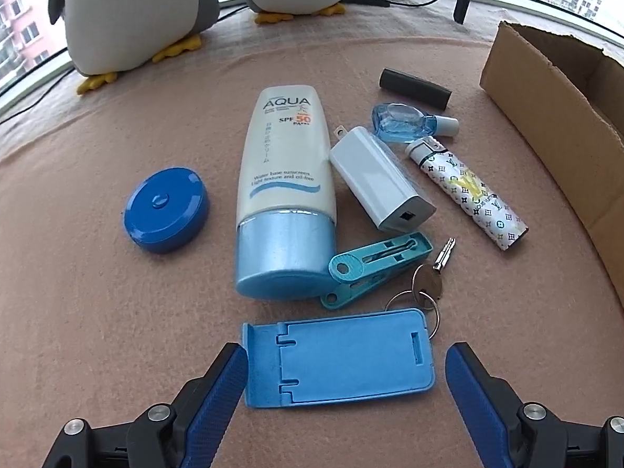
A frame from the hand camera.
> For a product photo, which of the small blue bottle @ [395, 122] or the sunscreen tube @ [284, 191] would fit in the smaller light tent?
the small blue bottle
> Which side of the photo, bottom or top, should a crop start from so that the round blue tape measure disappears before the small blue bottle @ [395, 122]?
bottom
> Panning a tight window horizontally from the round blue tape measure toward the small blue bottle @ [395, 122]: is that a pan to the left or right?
right
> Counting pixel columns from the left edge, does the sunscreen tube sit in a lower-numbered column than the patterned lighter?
yes
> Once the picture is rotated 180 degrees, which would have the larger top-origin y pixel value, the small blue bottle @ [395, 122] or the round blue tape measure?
the small blue bottle
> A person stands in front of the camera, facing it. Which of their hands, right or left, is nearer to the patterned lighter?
left
